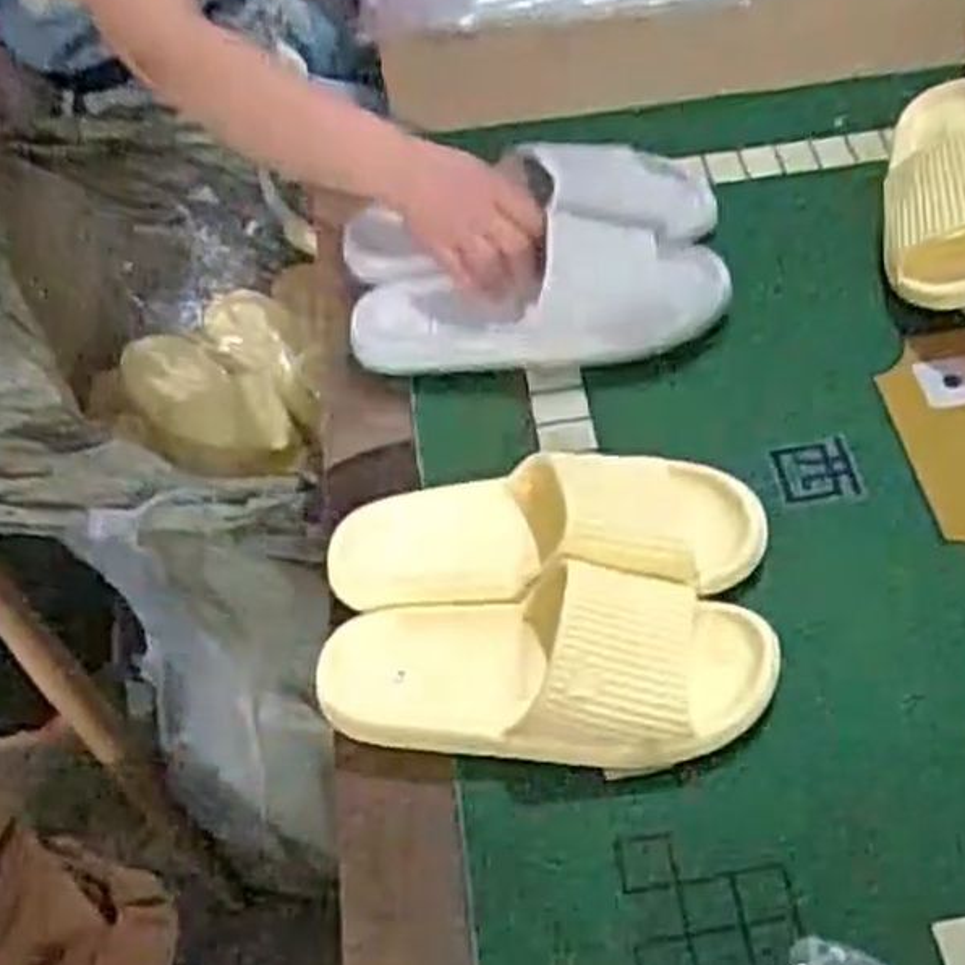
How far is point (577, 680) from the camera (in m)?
0.709
